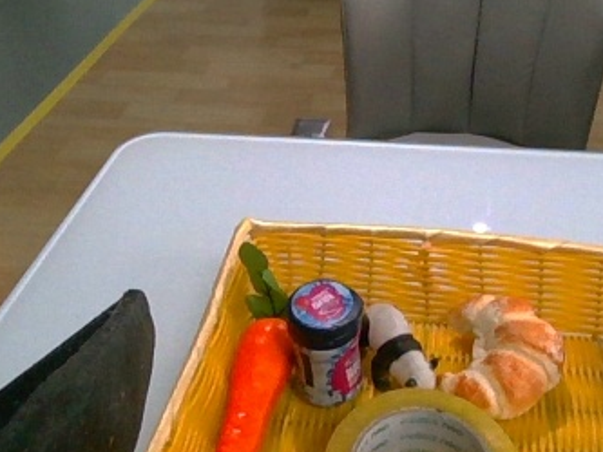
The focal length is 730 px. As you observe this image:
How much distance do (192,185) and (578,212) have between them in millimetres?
396

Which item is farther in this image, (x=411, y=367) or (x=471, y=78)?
(x=471, y=78)

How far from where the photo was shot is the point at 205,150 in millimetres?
822

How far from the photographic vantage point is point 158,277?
25.76 inches

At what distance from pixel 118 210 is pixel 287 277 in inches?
9.73

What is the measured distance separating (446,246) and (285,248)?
12.4 centimetres

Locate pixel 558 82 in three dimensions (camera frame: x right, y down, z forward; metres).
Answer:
(0.389, -0.218, 1.052)

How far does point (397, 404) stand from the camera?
1.451ft

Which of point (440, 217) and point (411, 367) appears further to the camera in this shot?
point (440, 217)

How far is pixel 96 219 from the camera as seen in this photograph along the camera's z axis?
730 mm

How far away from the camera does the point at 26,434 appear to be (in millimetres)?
76

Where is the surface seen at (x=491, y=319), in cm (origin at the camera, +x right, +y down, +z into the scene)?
(13.4, 6.5, 50.5)

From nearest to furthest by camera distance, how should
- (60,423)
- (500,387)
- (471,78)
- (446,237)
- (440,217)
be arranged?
(60,423), (500,387), (446,237), (440,217), (471,78)

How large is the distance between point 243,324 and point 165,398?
79 mm

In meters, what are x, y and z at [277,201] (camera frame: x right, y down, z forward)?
(-0.023, -0.026, 0.740)

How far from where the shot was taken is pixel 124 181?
78.1cm

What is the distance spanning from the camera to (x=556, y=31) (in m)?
1.021

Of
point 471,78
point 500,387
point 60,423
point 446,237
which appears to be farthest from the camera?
point 471,78

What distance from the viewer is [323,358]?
46.6 cm

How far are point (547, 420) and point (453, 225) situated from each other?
0.793ft

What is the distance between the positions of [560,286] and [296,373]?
0.689 ft

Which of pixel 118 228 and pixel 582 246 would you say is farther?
pixel 118 228

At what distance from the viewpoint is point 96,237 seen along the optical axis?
0.706m
